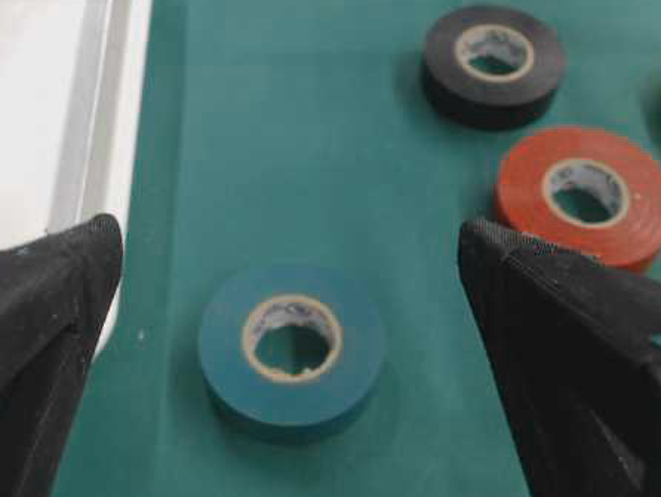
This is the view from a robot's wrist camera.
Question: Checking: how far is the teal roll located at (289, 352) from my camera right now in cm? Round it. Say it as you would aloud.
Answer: Thirty-seven centimetres.

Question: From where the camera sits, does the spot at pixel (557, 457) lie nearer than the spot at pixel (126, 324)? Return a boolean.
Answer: True

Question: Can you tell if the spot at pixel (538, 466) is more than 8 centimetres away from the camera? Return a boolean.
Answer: True

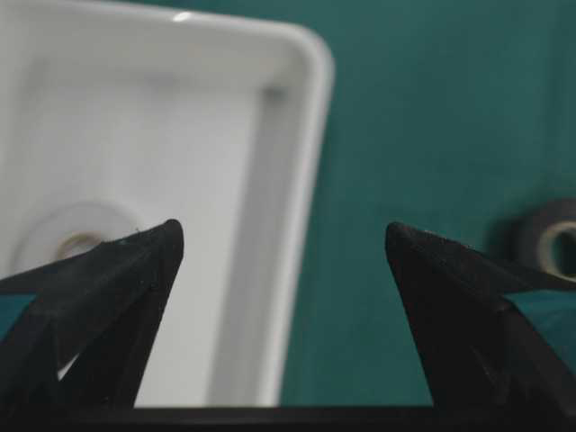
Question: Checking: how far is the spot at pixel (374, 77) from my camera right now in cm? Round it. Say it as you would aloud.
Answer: Thirty-eight centimetres.

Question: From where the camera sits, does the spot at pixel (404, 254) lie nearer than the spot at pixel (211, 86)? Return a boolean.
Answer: True

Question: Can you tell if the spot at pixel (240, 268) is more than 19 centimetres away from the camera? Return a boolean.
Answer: True

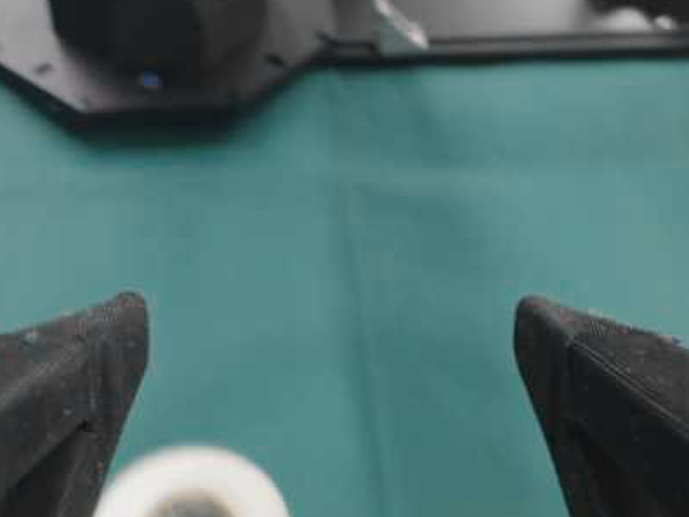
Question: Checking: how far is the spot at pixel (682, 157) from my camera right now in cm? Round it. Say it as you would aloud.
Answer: Sixty-three centimetres.

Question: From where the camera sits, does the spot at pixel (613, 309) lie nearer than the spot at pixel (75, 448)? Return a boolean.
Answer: False

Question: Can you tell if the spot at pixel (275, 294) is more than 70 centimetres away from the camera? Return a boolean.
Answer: False

